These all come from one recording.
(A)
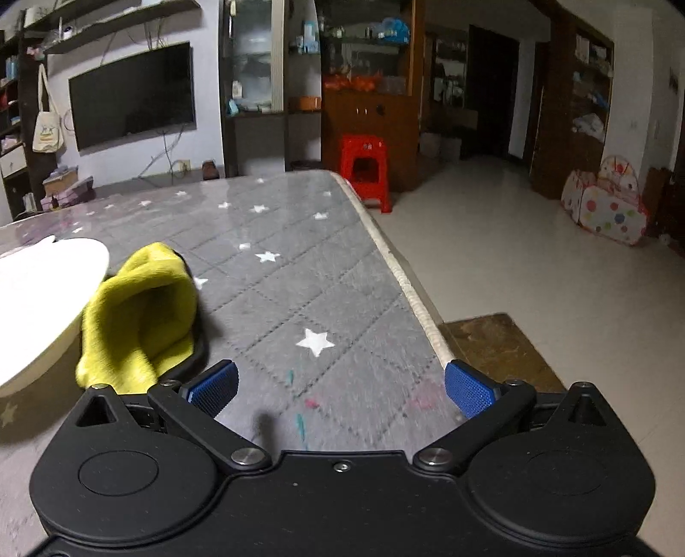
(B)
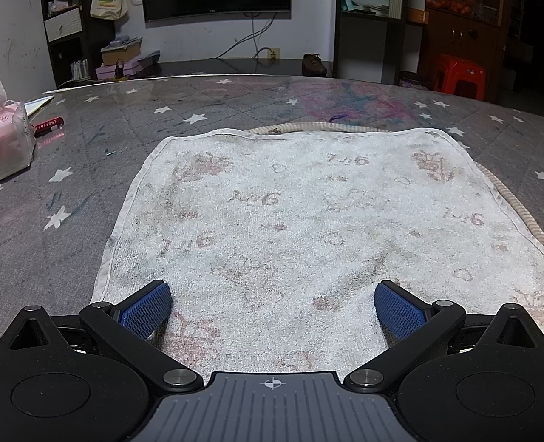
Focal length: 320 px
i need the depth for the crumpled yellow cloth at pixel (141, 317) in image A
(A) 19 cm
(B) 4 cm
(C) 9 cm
A
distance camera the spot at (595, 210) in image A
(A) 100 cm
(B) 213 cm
B
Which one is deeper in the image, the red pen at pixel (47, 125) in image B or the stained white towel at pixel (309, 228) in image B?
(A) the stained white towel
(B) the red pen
B
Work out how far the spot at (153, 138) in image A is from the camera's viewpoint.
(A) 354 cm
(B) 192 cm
B
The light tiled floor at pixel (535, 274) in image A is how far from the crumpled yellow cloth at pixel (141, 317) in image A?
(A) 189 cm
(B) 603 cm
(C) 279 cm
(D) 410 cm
A
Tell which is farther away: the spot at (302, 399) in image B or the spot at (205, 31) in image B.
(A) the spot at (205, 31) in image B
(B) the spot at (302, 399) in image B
A
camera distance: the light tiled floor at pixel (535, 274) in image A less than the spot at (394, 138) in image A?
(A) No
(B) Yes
B
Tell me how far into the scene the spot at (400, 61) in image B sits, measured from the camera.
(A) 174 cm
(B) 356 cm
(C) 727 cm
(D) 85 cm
A
